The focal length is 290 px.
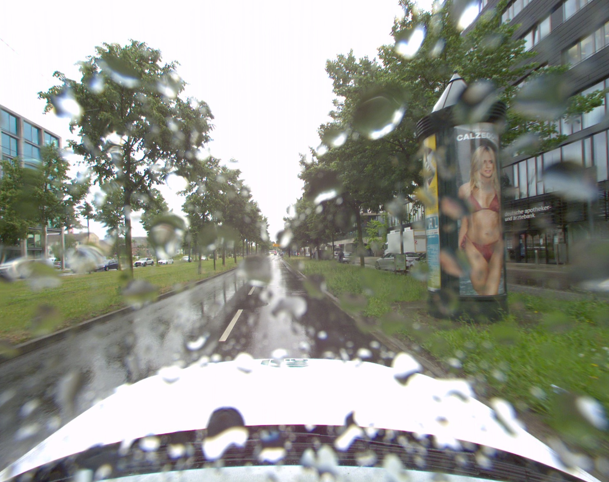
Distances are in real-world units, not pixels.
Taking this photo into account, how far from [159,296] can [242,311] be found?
159 inches

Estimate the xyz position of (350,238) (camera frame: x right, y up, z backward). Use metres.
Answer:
(11.44, 0.54, -74.46)

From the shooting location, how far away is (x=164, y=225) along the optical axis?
41.5 meters

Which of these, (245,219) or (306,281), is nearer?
(306,281)

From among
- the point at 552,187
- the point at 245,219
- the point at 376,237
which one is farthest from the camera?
the point at 376,237

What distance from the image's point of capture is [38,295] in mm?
10971

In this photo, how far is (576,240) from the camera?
2069cm

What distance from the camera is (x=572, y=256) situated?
68.1 ft

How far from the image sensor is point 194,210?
18.4 metres

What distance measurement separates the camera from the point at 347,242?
7771 centimetres

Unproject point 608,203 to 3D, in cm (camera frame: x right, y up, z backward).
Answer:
(1747, 212, -1833)

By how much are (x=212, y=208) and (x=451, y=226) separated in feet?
53.6

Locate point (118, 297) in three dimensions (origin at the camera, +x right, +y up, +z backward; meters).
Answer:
(-6.35, -1.90, -9.21)

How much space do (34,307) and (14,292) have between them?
22.5ft

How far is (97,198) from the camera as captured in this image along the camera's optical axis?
97.1 feet

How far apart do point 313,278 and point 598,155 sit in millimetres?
18895

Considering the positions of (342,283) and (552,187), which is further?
(552,187)

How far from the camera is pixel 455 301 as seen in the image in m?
6.20

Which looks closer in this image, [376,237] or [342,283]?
[342,283]

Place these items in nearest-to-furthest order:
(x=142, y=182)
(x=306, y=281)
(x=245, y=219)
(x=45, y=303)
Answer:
(x=45, y=303) → (x=142, y=182) → (x=306, y=281) → (x=245, y=219)

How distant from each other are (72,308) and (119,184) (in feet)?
15.7

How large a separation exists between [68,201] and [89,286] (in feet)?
38.0

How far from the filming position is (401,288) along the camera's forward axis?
31.4ft
